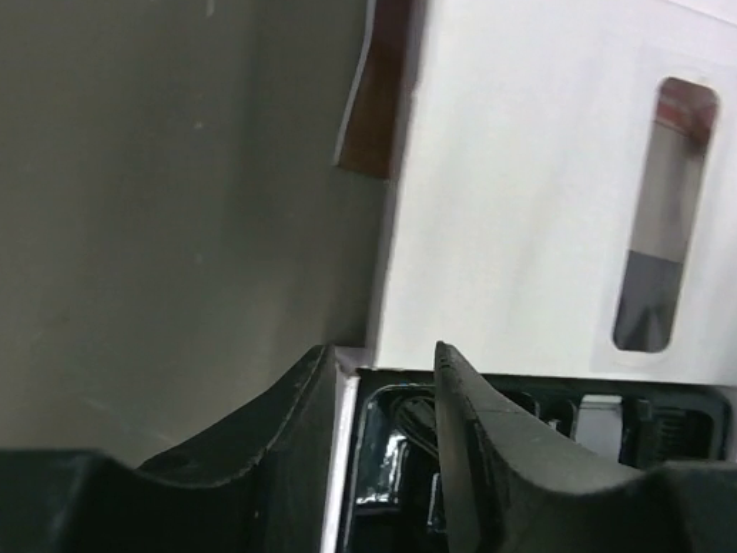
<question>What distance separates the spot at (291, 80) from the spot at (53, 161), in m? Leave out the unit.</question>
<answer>0.127</answer>
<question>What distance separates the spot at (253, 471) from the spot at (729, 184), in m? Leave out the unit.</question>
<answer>0.348</answer>
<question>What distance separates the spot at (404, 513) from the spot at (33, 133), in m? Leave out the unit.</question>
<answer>0.270</answer>
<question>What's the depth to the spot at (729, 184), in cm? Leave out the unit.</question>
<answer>32.0</answer>
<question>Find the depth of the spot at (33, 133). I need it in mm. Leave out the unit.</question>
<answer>270</answer>
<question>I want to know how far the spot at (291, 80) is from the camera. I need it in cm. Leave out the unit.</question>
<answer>30.5</answer>
